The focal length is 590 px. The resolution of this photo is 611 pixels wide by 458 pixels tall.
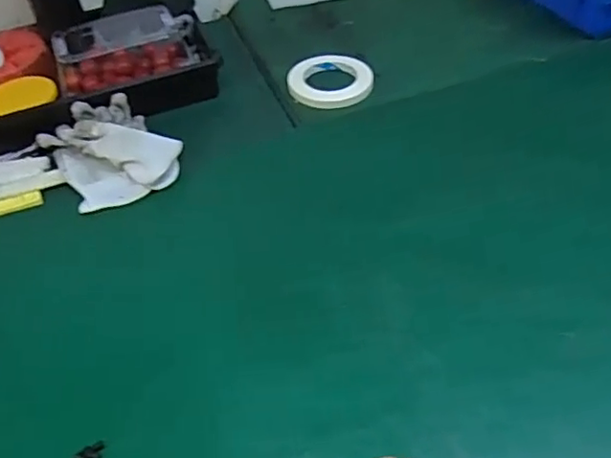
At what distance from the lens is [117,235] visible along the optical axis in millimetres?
663

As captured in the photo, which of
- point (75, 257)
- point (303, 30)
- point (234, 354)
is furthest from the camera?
point (303, 30)

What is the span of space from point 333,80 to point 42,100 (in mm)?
401

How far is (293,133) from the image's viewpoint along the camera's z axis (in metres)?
0.760

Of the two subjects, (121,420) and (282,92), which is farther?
(282,92)

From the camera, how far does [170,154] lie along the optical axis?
71.3 cm

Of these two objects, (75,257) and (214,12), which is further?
(214,12)

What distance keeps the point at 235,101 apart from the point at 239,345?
0.412 m

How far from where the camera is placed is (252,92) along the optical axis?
845 mm

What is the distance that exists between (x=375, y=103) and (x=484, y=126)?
0.150m

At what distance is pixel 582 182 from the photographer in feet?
2.180

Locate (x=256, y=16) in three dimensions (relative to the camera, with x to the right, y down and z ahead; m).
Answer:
(-0.084, -0.363, 1.002)

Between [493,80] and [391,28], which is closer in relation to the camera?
[493,80]

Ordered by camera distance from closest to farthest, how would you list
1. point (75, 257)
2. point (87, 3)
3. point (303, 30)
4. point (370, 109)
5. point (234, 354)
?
point (234, 354) → point (75, 257) → point (370, 109) → point (87, 3) → point (303, 30)

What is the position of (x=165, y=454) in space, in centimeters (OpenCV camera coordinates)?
(-11.5, 18.4, 47.9)

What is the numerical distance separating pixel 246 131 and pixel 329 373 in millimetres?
372

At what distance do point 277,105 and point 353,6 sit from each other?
0.307 m

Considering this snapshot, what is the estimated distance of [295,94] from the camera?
82.0 centimetres

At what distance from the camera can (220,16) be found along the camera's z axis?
1018 mm

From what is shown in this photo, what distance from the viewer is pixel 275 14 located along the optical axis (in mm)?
1004

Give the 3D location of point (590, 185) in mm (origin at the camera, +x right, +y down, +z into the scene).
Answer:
(321, -49, 660)

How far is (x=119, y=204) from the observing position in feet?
2.277

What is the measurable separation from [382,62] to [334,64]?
0.077 metres
